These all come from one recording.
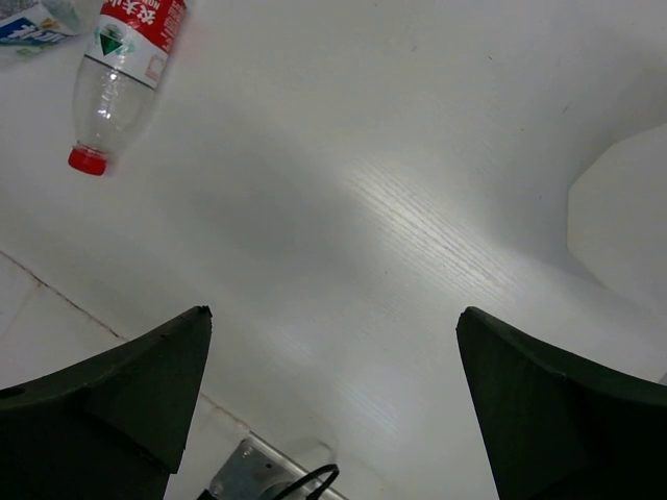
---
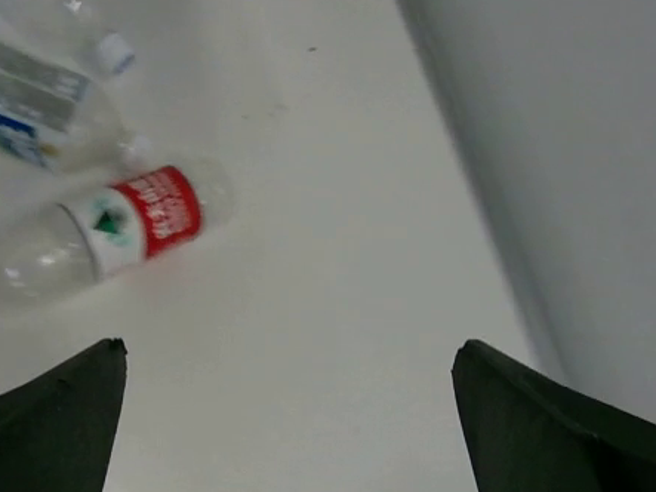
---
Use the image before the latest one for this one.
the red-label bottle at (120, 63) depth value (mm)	361
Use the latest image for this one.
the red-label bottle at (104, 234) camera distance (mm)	388
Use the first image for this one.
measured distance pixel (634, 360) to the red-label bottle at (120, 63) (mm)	597
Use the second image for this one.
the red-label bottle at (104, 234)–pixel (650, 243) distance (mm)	544
